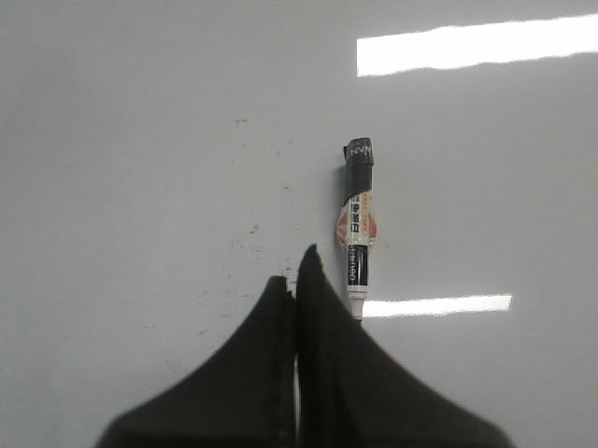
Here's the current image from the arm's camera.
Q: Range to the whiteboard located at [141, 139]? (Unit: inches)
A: That's 14.8 inches.
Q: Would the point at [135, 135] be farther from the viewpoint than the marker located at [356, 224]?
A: Yes
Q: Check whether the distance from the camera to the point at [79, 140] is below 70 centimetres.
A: Yes
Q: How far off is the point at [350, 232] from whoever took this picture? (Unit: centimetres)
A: I'd estimate 32.3 centimetres.
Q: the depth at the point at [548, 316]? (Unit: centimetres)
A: About 32.7 centimetres from the camera.
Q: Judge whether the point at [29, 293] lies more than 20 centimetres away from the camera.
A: Yes
